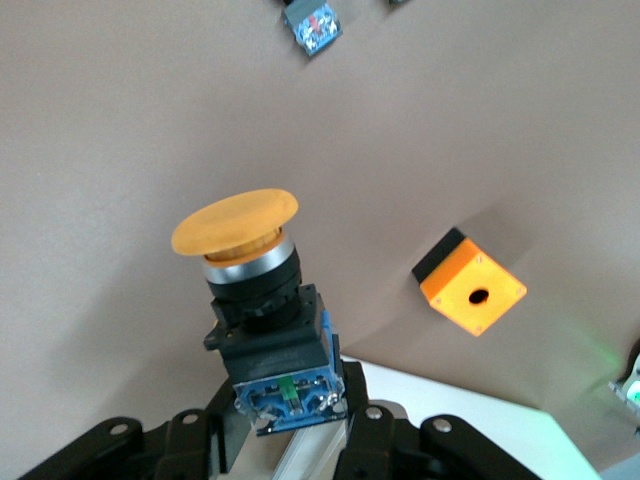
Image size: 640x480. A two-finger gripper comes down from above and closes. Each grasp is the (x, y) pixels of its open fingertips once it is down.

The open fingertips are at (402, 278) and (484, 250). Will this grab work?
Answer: No

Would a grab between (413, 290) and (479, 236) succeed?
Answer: Yes

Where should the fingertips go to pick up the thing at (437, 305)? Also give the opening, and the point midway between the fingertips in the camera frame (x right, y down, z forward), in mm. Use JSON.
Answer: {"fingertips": [[423, 299], [483, 240]], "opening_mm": 89, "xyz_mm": [138, 31, 411]}

